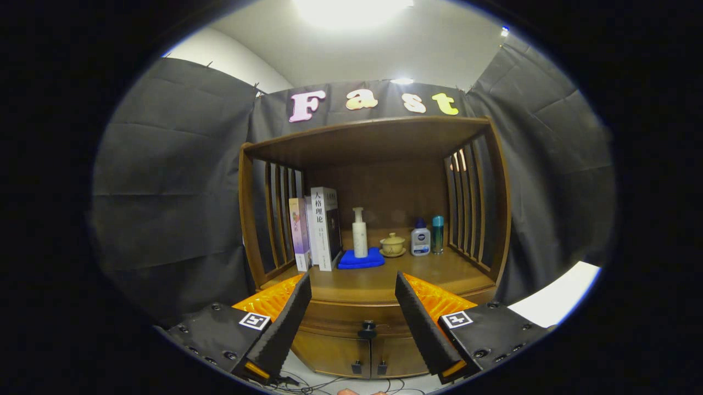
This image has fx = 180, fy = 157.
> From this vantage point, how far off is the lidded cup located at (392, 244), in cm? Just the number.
53.2
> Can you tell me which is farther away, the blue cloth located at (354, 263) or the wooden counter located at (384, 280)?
blue cloth
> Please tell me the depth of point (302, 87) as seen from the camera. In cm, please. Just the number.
100.1
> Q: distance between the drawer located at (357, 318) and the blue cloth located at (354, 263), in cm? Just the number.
20.4
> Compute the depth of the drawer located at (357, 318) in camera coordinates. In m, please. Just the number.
0.285
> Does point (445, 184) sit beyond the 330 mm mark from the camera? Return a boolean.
True
